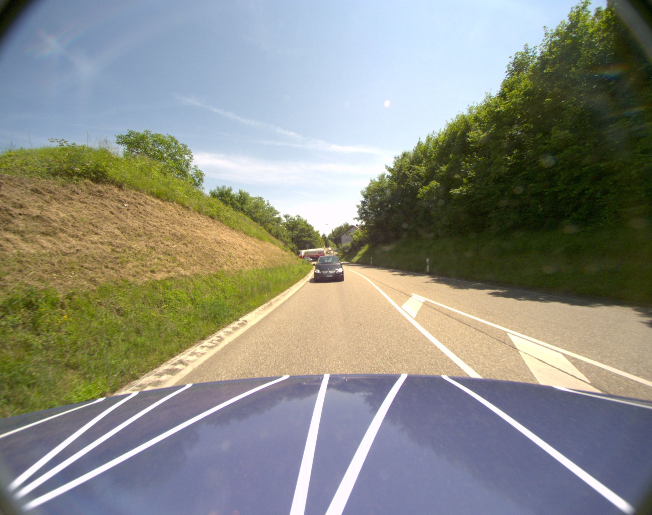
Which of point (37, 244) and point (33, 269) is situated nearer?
point (33, 269)

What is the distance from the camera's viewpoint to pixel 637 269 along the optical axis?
7.08 metres

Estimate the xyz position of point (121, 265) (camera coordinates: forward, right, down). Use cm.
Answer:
(481, -433, 11)

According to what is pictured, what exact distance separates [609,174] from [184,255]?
15.8 metres

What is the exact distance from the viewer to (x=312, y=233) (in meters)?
76.3

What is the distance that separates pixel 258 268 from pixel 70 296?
9082 mm

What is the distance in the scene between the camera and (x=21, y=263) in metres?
3.40

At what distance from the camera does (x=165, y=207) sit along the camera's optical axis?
9.32m

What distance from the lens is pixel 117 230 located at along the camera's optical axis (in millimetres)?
5658

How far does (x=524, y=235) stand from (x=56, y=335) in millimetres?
17054

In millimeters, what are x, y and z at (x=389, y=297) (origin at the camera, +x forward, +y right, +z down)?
(8693, 2352, 1408)

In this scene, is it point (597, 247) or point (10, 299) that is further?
point (597, 247)

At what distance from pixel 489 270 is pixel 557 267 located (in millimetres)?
3121

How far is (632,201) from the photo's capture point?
26.5 ft

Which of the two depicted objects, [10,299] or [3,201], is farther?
[3,201]

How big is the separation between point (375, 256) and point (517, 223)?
73.2 ft

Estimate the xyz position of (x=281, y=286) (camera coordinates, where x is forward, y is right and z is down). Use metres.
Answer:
(10.73, -2.14, 1.23)

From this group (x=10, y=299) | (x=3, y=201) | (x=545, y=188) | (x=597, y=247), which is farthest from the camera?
(x=545, y=188)

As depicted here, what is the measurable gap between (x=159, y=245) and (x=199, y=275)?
1.34m

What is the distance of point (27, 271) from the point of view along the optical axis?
337 cm

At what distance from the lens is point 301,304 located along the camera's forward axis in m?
8.03

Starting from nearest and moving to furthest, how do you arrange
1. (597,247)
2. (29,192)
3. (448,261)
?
(29,192) < (597,247) < (448,261)

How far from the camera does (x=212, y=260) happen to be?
8.45 meters
